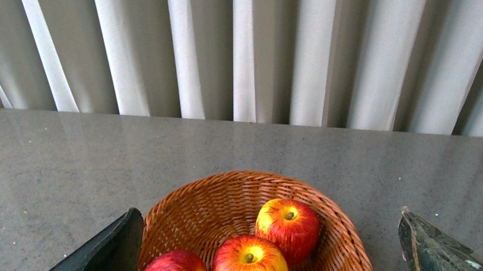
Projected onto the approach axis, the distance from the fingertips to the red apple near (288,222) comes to 17.8 centimetres.
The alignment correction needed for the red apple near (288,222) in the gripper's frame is 4.4 centimetres right and 16.2 centimetres down.
